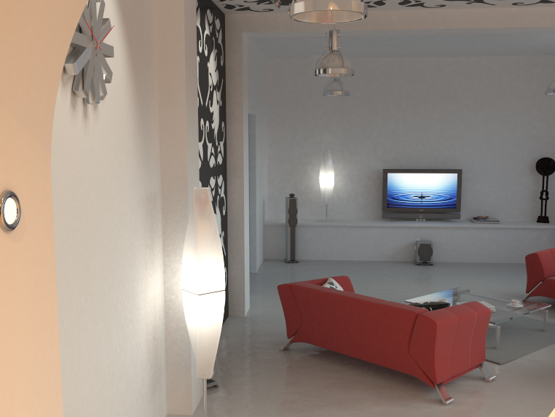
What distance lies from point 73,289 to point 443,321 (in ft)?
10.0

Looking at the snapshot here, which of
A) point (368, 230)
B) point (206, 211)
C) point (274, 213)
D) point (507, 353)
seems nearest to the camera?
point (206, 211)

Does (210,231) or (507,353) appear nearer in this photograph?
(210,231)

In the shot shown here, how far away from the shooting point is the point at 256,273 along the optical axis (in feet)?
33.3

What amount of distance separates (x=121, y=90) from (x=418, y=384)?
3527 millimetres

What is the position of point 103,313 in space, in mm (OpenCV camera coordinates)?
(-979, 593, 3616)

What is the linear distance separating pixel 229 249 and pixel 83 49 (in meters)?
4.56

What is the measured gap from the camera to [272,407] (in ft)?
16.7

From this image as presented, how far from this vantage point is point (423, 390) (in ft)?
17.9

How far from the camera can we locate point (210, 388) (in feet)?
18.0

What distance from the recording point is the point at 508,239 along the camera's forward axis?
11.0 meters

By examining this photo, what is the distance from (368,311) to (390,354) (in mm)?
406

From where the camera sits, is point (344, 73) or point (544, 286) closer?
point (344, 73)

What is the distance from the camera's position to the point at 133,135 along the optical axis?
4136 millimetres

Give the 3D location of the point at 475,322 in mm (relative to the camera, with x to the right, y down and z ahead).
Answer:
(1700, 977, 5514)

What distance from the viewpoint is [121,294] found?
3919mm

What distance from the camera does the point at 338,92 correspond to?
8.92 meters

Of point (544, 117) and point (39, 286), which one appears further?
point (544, 117)

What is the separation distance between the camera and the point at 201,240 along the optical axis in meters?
4.44

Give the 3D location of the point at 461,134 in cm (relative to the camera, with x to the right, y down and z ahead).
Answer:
(323, -130, 1143)

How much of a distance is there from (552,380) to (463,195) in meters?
6.18

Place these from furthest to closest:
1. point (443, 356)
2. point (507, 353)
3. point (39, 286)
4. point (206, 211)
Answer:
point (507, 353) > point (443, 356) > point (206, 211) > point (39, 286)

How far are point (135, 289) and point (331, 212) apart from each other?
7.87 meters
